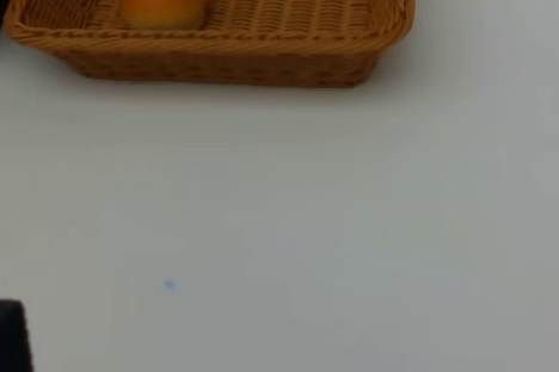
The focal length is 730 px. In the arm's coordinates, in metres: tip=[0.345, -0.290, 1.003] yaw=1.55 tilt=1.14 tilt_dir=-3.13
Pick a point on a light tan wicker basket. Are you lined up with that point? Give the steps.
Light tan wicker basket: at (217, 63)
Going straight down, the gripper lands: below the picture
Offset right in the picture: about -0.052 m
Offset up in the picture: about 0.354 m
Picture right, in the arm's axes = (cos(yaw), sin(yaw)) = (cos(1.55), sin(1.55)) = (0.021, 1.000)
Picture up, in the arm's axes = (-sin(yaw), cos(yaw)) = (-1.000, 0.021)
Move = offset right * picture right + offset up * picture up = -0.052 * (0.021, 1.000) + 0.354 * (-1.000, 0.021) = (-0.355, -0.045) m
Goal = tip + move = (0.345, -0.290) + (-0.355, -0.045) = (-0.010, -0.335) m
Distance to move = sqrt((-0.355)^2 + (-0.045)^2) = 0.358 m
Lined up (within 0.02 m)? 0.358 >= 0.02, so no
